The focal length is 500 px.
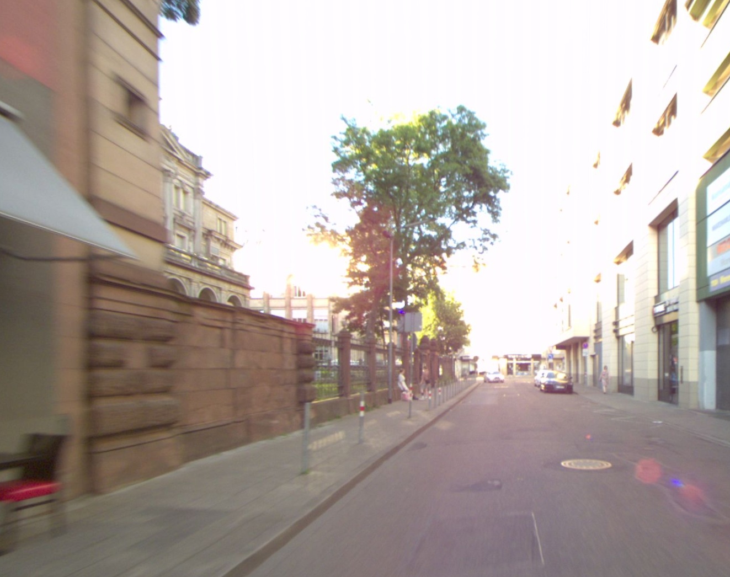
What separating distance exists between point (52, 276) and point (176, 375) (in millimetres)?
2281

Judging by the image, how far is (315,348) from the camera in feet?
44.7

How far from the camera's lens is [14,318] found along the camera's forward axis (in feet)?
18.5

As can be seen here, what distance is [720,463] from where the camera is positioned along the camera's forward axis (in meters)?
7.39

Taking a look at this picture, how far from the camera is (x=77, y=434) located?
628 centimetres

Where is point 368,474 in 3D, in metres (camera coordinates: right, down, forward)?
(0.08, 2.95, 7.88)

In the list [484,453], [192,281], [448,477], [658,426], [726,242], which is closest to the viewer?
[448,477]

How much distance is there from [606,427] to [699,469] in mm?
5700

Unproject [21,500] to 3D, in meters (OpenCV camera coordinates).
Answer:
(-2.78, 1.83, 4.89)

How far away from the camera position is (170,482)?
735cm

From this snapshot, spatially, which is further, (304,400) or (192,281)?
(192,281)

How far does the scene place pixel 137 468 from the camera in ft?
22.6

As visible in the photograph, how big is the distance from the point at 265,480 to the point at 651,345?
65.0 feet

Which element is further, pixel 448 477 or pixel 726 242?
pixel 726 242

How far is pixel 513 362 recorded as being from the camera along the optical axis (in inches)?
2916

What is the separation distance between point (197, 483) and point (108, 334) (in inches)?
88.5

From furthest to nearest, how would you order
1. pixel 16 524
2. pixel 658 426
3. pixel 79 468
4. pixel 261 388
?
pixel 658 426, pixel 261 388, pixel 79 468, pixel 16 524

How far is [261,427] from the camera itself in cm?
1027

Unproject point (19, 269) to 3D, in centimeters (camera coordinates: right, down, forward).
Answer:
(-303, -9, 575)

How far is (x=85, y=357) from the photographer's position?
647 centimetres

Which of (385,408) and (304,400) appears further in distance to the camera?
(385,408)

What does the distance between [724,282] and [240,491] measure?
15.0 m

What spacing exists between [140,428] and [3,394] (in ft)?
5.97
